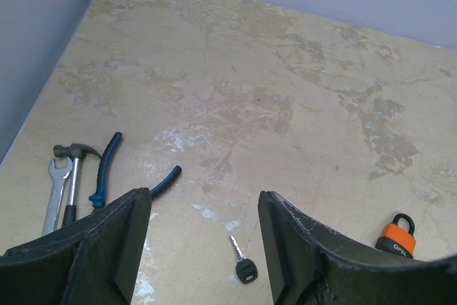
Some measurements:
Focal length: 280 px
Which direction, right or left, do you sweep the orange padlock to get it farther from the gripper, as the camera sees it? Right.
Which direction, left or right, would the small key at (246, 270) need to go to end up on the other side of the orange padlock as seen by the camera? Right.
